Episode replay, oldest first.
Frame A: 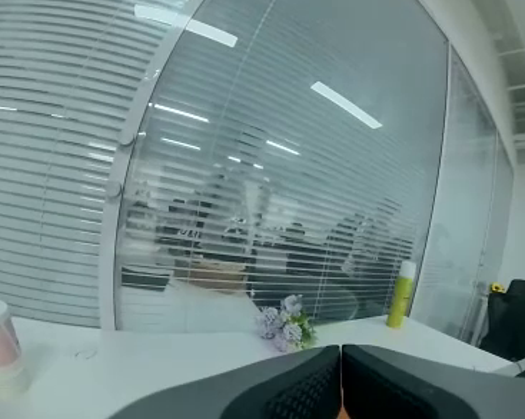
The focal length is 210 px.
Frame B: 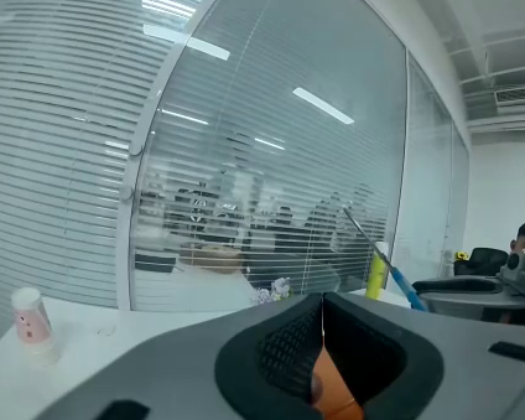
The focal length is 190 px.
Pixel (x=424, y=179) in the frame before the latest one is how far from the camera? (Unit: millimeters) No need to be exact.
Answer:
741 mm
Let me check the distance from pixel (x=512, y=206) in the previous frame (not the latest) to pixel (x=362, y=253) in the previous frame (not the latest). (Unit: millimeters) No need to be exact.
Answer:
2798 mm
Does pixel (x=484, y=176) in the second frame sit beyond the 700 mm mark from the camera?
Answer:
yes
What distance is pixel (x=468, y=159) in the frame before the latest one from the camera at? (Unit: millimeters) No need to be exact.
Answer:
919 mm
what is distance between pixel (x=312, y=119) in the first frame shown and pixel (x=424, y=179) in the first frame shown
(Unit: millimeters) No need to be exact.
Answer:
574 mm
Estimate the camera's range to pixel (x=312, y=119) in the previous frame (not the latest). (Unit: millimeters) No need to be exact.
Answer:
560 mm
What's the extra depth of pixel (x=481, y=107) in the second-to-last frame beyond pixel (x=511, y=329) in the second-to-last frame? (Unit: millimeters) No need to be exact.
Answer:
580 mm
